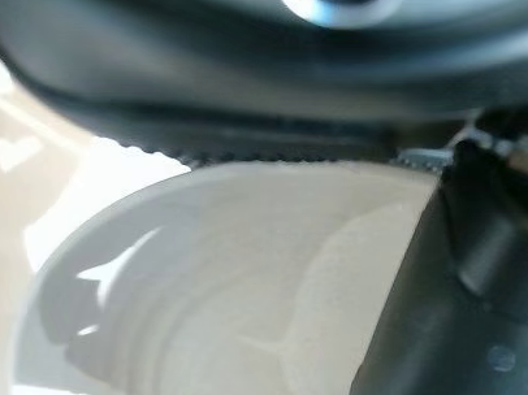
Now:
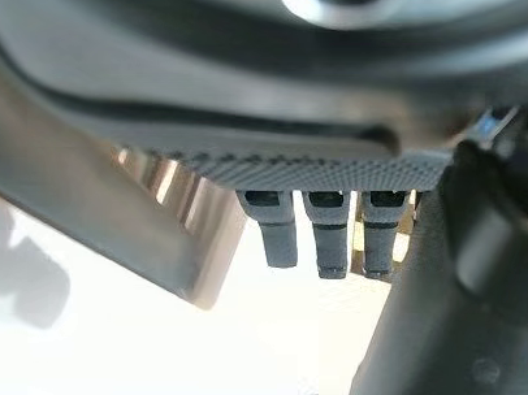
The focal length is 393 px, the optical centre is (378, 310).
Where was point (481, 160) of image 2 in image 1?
on the gripper
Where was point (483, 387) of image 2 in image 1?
on the gripper
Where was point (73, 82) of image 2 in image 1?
on the gripper
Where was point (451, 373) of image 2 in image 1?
on the gripper
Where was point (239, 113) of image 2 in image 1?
on the gripper
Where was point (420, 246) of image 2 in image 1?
on the gripper
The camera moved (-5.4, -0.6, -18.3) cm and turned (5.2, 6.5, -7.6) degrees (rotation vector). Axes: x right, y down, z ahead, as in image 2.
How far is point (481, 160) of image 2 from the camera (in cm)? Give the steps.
Same point in image 1: it moves with the camera, so can't triangulate
Depth by eye ≈ 5.3 cm
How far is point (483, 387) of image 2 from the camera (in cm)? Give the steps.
Same point in image 1: it moves with the camera, so can't triangulate
Depth by eye ≈ 6.1 cm
